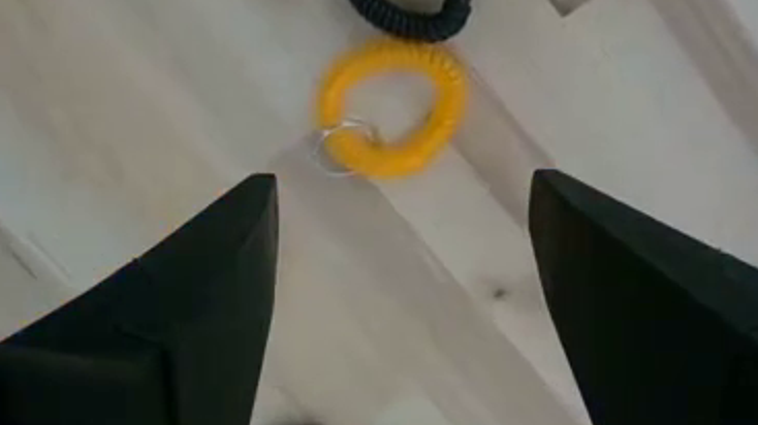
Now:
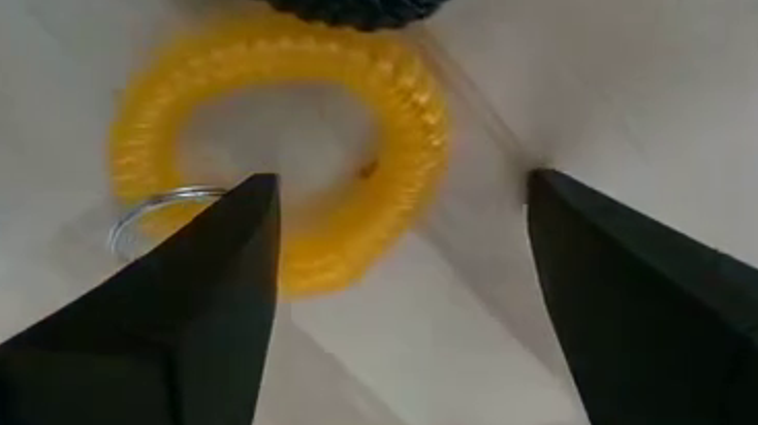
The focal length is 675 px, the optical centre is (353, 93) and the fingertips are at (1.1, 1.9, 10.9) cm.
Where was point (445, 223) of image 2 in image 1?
[465, 142]
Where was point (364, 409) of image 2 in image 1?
[427, 263]
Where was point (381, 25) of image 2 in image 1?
[435, 40]
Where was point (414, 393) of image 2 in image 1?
[455, 251]
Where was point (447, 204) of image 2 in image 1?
[466, 132]
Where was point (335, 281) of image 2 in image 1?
[413, 168]
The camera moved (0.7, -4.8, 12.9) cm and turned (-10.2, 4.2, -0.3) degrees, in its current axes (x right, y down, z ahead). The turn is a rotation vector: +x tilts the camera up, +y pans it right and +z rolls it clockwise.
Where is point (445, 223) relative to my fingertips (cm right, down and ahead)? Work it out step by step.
Same point in image 1: (465, 142)
Lens distortion: small
Without the rotation = (465, 142) rotated by (10.2, -4.2, 0.3) degrees = (415, 22)
Disparity in y = 22 - 223 = -201 px
Pixels from centre = 22 - 93 = -71 px
Depth = (focal length · move down - pixels from centre · move ahead) / disparity = (675 · (-4.8) - (-71) · 12.9) / (-201) = (-3240 - (-915.9)) / (-201) = -2324.1 / (-201) = 11.6 cm
Right of the camera = (x - centre x) · depth / focal length = (445 - 353) · 11.6 / 675 = 1.6 cm
Down from the camera = (y - centre y) · depth / focal length = (223 - 93) · 11.6 / 675 = 2.2 cm
Offset = (right, down, depth) - fingertips = (1.6, 2.2, 11.6) - (1.1, 1.9, 10.9) = (0.5, 0.3, 0.7) cm
Is that point where the fingertips would close? yes
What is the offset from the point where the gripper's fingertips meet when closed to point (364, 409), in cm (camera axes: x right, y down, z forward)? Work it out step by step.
Same point in image 1: (427, 263)
Lens distortion: small
Without the rotation = (427, 263) rotated by (10.2, -4.2, 0.3) degrees = (375, 139)
Disparity in y = 139 - 409 = -270 px
Pixels from centre = 139 - 93 = 46 px
Depth = (focal length · move down - pixels from centre · move ahead) / disparity = (675 · (-4.8) - 46 · 12.9) / (-270) = (-3240 - 593.4) / (-270) = -3833.4 / (-270) = 14.2 cm
Right of the camera = (x - centre x) · depth / focal length = (364 - 353) · 14.2 / 675 = 0.2 cm
Down from the camera = (y - centre y) · depth / focal length = (409 - 93) · 14.2 / 675 = 6.6 cm
Offset = (right, down, depth) - fingertips = (0.2, 6.6, 14.2) - (1.1, 1.9, 10.9) = (-0.9, 4.7, 3.3) cm
Is that point where the fingertips would close? no
